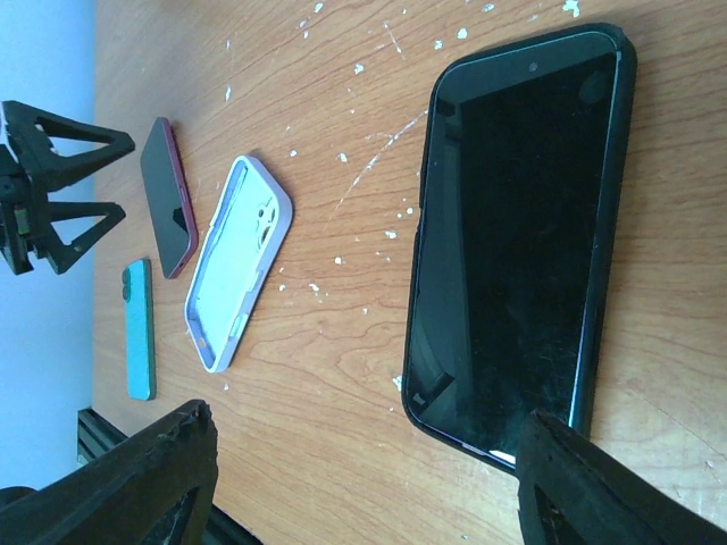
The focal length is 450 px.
> Suppose you stand behind the camera facing the same way. Which shoulder, left or right, is the dark-red phone at pixel <163, 173> closer to?
left
> If the image were flipped only top to bottom, which side of the black phone at pixel <528, 124> would the dark-red phone at pixel <163, 173> be on, left or right?
left
> Rotate the picture so its left edge becomes the top. Is the teal phone at pixel <138, 275> now above or below the black phone at pixel <528, 124>?
above
> Which side of the teal phone at pixel <138, 275> do I put my fingers on to slide it farther from the gripper, left or right, in the camera view?
right
